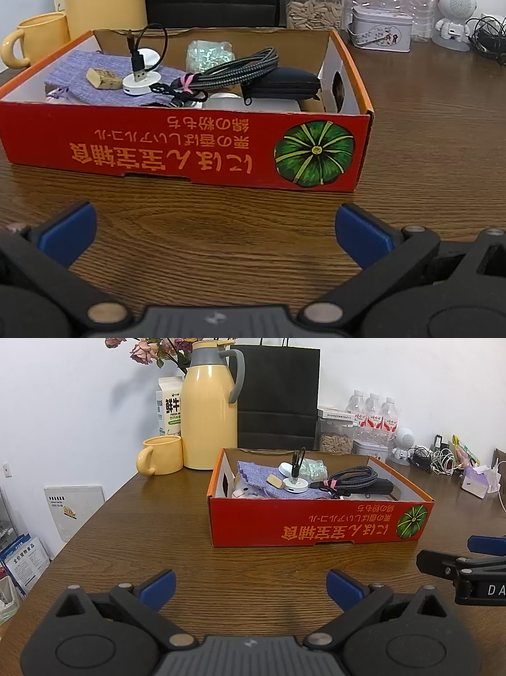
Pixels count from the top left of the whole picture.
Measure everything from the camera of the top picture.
Q: Could a parallel gripper set to 10 mm close around the black pouch at 283,82?
A: No
Q: What is the length of the black pouch at 283,82 at its widest or tallest, whichever is longer, in mm? Roughly is fine. Number only.
A: 68
Q: Compare the depth of the purple cloth at 68,73 and the red cardboard box at 182,147; which is closer to the camera?
A: red cardboard box
